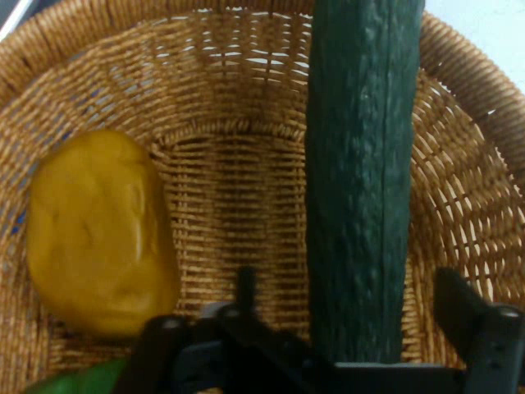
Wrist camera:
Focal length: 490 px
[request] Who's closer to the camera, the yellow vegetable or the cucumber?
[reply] The cucumber
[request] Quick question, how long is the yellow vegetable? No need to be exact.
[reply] 9cm
